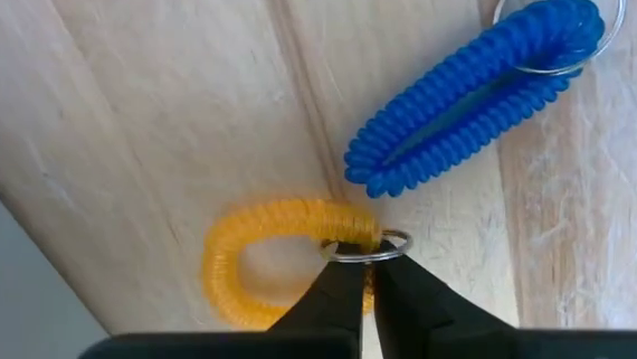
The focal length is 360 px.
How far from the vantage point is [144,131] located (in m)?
0.092

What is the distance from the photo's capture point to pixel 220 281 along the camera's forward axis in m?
0.104

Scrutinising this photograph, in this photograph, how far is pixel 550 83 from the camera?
0.079m

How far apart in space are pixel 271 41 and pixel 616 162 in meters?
0.094

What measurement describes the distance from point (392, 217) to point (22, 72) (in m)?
0.098

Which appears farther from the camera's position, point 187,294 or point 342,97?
point 187,294

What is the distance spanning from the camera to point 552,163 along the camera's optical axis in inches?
3.65

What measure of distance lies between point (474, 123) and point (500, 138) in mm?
13

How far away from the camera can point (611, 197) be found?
9.6 centimetres

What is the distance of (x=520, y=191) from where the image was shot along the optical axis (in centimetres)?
9.6

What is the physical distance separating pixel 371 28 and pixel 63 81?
0.074m

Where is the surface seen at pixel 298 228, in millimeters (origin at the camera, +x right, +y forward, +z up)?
(-5, 97, -13)

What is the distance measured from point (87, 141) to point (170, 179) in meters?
0.022

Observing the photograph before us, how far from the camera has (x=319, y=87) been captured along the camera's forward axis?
0.285 feet

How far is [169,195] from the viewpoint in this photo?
9.8 centimetres

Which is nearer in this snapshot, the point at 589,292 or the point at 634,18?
the point at 634,18

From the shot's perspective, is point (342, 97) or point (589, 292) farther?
point (589, 292)

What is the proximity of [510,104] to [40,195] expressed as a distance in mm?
121

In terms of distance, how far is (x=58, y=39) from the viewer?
84 mm

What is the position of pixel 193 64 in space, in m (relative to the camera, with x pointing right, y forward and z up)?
(-0.029, 0.085, 0.027)

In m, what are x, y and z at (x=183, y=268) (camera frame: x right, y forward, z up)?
(-0.040, 0.107, -0.026)
